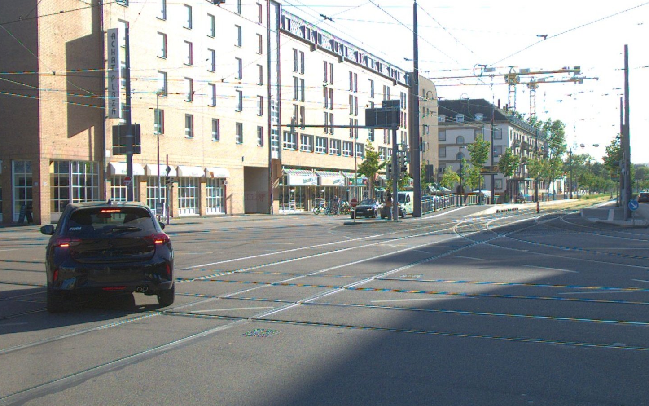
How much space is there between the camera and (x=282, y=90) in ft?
238

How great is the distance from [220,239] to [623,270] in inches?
494

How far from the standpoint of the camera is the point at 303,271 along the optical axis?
43.6 feet

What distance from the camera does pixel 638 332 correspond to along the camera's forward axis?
751 cm

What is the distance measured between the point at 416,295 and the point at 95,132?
41930 millimetres

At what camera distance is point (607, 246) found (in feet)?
61.2

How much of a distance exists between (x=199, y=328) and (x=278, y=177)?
216 feet

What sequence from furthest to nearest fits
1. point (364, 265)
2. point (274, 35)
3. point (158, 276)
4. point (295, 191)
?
1. point (295, 191)
2. point (274, 35)
3. point (364, 265)
4. point (158, 276)

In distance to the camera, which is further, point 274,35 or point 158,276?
point 274,35

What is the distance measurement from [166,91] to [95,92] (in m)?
7.65

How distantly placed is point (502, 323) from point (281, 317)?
2543 millimetres

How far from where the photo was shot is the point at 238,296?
1028 cm

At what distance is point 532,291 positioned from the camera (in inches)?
419

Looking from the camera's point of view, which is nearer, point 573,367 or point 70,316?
point 573,367

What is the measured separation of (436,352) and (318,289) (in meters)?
4.49

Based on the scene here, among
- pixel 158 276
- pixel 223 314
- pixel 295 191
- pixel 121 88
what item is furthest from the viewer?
pixel 295 191

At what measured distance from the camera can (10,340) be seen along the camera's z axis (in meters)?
7.41

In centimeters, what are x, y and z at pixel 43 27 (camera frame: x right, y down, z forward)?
(-1694, -1009, 4438)

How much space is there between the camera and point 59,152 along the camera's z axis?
46.6m

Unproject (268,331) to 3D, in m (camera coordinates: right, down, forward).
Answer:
(-0.60, 1.31, 7.78)

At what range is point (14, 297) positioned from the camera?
1034 centimetres

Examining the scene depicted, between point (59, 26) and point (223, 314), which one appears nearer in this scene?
point (223, 314)

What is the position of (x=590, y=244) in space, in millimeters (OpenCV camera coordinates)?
(7308, 1072, 19604)
